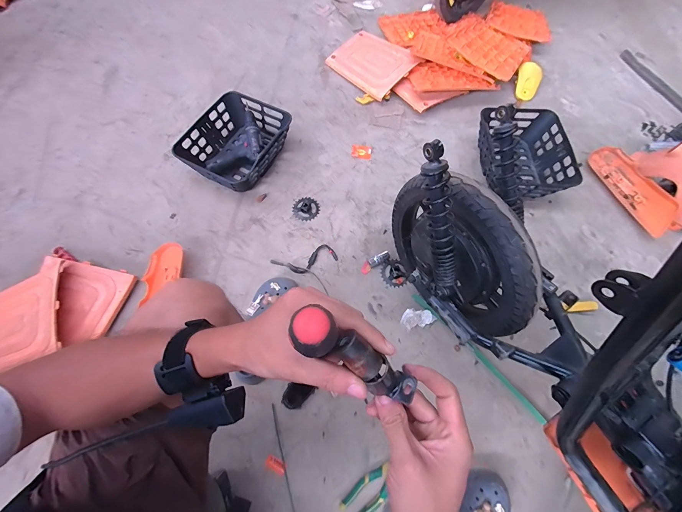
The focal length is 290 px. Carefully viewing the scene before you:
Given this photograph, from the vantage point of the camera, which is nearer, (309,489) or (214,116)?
(309,489)

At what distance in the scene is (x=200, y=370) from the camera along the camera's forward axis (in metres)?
0.261

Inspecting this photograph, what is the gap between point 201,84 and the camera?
1.184m

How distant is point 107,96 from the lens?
3.587 ft

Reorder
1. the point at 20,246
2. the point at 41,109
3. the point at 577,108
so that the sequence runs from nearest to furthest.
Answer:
the point at 20,246 → the point at 41,109 → the point at 577,108

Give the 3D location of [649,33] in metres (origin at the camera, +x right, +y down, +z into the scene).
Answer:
(1.606, -1.157, 1.510)

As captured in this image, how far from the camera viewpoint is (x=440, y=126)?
3.774 feet

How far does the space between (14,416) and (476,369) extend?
857 mm

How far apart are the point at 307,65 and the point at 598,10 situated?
5.736 ft

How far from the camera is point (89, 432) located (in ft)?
1.018

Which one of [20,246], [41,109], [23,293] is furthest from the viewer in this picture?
[41,109]

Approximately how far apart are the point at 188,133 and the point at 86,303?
0.569 meters

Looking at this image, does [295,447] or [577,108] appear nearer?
[295,447]

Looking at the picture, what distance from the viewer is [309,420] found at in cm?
71.6

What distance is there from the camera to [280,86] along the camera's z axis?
1.176 meters

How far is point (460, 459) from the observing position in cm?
22.7

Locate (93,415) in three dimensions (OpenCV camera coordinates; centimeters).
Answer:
(-23.1, 14.9, 27.1)

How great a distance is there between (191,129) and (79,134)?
0.442m

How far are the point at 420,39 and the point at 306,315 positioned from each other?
149.1 cm

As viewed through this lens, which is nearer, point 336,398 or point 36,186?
point 336,398

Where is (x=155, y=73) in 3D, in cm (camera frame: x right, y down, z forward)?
(-75.6, -74.1, 118.2)

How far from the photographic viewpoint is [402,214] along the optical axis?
72.8 cm

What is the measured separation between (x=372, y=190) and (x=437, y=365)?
0.587 meters
